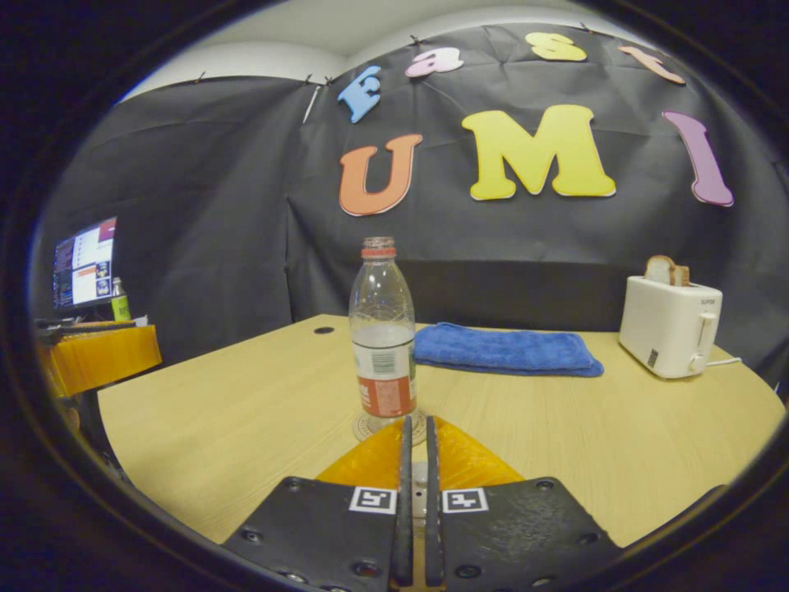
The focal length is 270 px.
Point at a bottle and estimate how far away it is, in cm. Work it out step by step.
Location: (382, 302)
Opposite edges: (351, 336), (414, 330)
Apparent span = sqrt((414 - 351)^2 + (336 - 330)^2) = 63 px
True span ≈ 5.3 cm
Distance from the camera = focal length * true span / apparent span = 270 * 5.3 / 63 = 22.7 cm
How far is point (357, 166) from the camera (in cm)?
73.3
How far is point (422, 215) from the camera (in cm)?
66.5
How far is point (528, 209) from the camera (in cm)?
52.2
